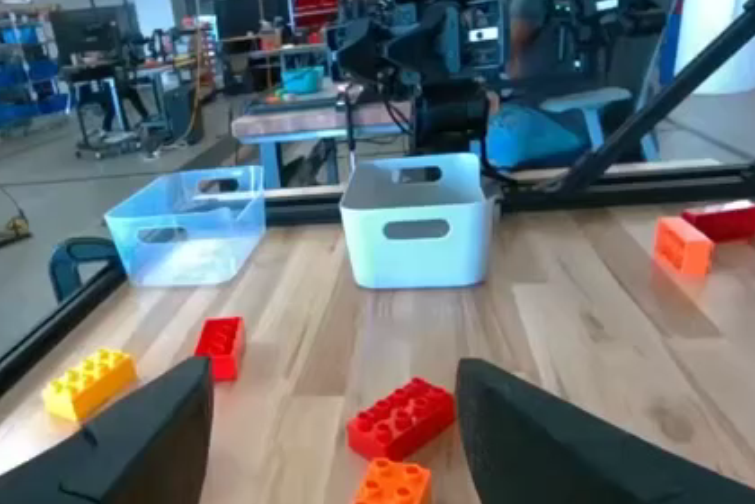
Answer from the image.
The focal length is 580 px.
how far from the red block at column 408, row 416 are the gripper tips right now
24.4 cm

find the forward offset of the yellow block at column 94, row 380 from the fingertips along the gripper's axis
28.2 cm

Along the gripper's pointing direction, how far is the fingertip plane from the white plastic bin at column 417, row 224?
41.8 cm

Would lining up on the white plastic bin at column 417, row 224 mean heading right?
yes

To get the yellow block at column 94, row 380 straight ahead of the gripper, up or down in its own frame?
down

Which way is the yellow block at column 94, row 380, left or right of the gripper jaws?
left

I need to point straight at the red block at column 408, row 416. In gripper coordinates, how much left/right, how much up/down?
right: 5.7 cm, then down: 13.2 cm

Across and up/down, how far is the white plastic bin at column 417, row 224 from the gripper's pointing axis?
right: 10.2 cm, then down: 7.1 cm

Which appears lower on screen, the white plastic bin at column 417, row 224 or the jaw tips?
the jaw tips

